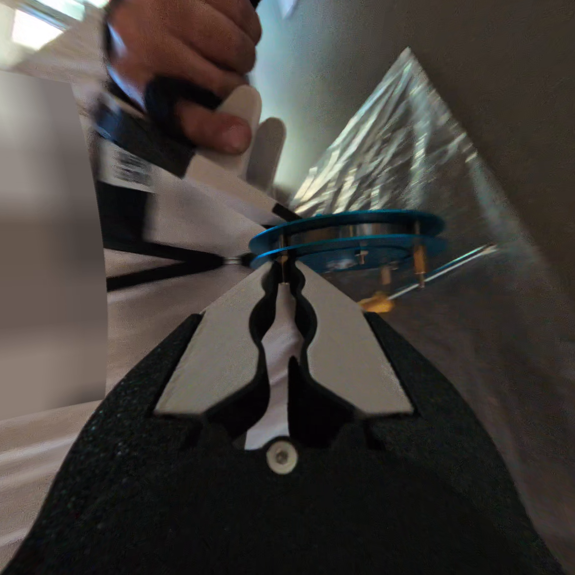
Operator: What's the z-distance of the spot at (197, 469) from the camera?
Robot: 5.0 cm
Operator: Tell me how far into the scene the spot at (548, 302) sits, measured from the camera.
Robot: 13.6 cm
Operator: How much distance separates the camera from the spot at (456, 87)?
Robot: 17.9 cm
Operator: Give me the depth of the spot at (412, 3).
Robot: 20.9 cm
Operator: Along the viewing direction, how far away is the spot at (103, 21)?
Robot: 14.8 cm
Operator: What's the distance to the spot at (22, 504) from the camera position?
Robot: 21.5 cm
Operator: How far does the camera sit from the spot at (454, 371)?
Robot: 17.1 cm
